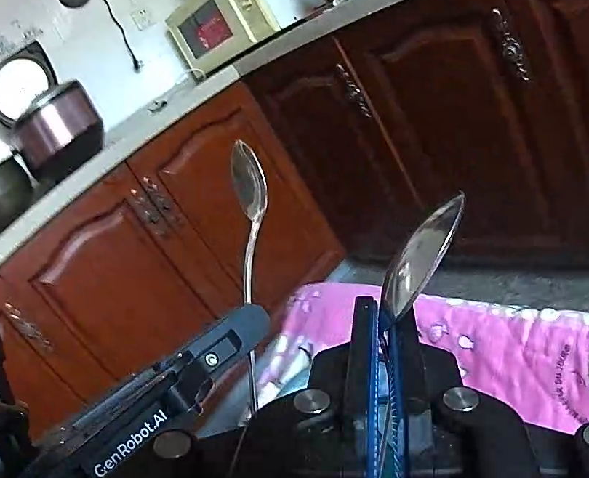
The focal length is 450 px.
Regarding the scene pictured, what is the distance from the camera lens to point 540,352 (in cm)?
25.1

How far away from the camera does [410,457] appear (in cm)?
7.1

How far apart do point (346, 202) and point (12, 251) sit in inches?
36.55

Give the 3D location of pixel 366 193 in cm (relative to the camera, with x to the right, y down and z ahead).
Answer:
(19.9, -12.6, 123.3)

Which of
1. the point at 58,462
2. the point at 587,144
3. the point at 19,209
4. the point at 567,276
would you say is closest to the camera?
the point at 58,462

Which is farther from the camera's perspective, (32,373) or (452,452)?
(32,373)

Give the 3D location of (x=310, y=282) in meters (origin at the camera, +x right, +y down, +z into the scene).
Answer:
(0.050, 0.137, 1.424)

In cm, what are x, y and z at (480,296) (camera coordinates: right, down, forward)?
(47.8, 15.6, 109.4)

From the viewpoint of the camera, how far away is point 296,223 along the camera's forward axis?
1.371m

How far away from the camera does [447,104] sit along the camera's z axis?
0.865m

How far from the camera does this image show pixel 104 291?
1033 millimetres

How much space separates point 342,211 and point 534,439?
1.302 metres

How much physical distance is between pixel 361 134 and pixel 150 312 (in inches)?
27.60

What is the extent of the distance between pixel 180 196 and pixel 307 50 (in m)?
0.489

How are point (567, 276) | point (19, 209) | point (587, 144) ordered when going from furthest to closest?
point (19, 209) → point (567, 276) → point (587, 144)

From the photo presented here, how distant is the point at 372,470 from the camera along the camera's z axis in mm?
70

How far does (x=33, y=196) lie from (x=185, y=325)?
0.556m

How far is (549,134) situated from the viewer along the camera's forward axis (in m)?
0.750

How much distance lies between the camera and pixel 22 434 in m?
0.132

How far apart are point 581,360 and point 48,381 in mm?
1096

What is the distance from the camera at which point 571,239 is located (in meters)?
0.880

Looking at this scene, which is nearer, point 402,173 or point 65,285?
point 65,285
